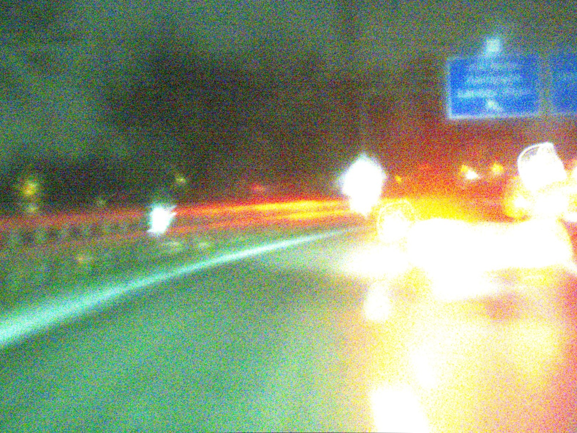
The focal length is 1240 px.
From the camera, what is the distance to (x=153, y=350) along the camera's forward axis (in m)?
11.9

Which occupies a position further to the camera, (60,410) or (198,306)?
(198,306)

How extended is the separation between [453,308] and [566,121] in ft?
153

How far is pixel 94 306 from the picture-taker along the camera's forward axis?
53.1 ft

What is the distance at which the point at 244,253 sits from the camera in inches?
1162

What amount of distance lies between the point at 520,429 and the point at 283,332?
553cm

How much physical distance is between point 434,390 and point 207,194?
39.8 metres

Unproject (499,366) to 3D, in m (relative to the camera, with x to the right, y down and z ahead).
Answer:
(1.87, 1.32, 10.92)

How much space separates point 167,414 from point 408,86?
177 feet

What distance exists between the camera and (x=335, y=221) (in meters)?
62.0

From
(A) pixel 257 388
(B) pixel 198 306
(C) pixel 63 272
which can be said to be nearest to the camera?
(A) pixel 257 388

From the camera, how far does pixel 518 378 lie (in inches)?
418

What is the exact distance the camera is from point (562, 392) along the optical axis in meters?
9.70

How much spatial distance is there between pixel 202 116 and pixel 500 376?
3077cm

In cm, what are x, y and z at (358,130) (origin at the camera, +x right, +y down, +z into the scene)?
(348, -426, 6182)

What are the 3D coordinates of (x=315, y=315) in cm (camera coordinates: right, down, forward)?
(33, 120, 1520)

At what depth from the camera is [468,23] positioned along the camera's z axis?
60.4 m

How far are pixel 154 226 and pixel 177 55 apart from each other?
14012mm

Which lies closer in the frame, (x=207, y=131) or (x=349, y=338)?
(x=349, y=338)

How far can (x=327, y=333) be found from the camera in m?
13.3

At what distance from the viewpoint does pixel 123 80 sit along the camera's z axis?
39.8 m

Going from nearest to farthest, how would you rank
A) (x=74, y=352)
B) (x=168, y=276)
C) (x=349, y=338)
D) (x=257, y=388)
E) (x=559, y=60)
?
(x=257, y=388) < (x=74, y=352) < (x=349, y=338) < (x=168, y=276) < (x=559, y=60)

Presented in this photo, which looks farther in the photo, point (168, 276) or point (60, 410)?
point (168, 276)
